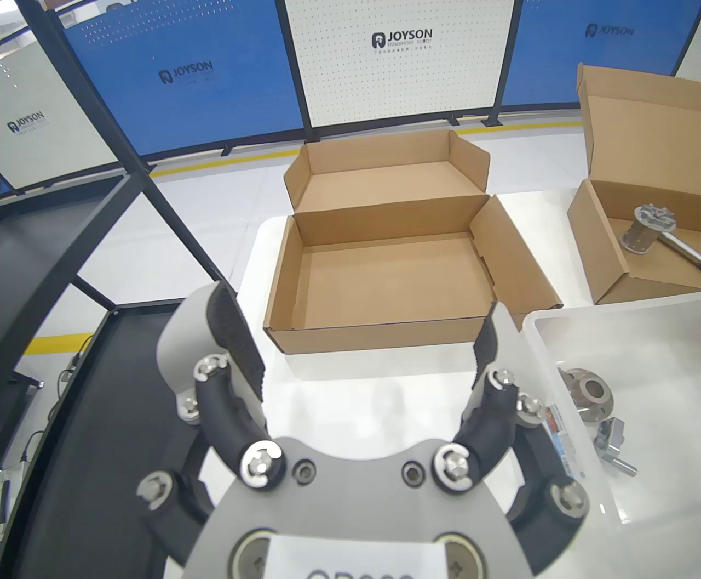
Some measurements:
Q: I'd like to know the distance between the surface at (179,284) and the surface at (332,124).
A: roughly 5.0 ft
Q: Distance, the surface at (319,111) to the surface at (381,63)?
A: roughly 1.6 ft
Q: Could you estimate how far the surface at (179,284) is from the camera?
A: roughly 3.9 ft
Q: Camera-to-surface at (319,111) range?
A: roughly 5.9 ft
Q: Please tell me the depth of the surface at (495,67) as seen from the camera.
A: roughly 5.4 ft
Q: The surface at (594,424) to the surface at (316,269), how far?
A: roughly 1.3 ft
